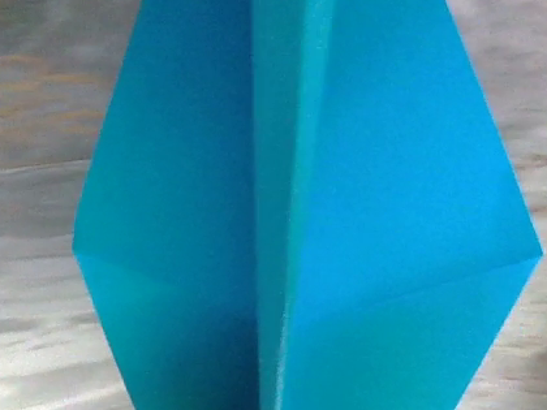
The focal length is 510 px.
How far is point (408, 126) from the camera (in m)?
0.089
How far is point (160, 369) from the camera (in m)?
0.094
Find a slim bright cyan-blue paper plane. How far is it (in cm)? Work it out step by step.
Pixel: (331, 244)
Edges: (77, 215), (529, 215)
Size in the image = 529 - 77 = 452 px
Real size ≈ 8.0 cm
Distance = focal length × real size / size in the image = 510 × 8.0 / 452 = 9.0 cm
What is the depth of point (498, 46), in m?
0.150
